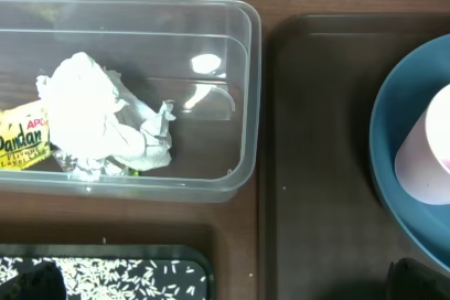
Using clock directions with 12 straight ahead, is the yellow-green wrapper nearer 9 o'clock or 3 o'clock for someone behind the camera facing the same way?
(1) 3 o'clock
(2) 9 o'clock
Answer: (2) 9 o'clock
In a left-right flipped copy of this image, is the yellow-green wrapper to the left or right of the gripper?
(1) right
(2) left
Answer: (1) right
